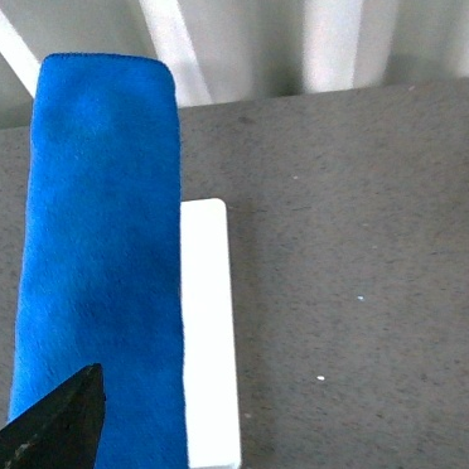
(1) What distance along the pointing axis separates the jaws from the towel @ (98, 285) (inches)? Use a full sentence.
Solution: The forward offset of the towel @ (98, 285) from the gripper's fingertips along the gripper's axis is 6.7 in.
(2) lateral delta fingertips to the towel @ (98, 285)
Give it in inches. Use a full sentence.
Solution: The lateral move that lines the hand up with the towel @ (98, 285) is 3.9 in left.
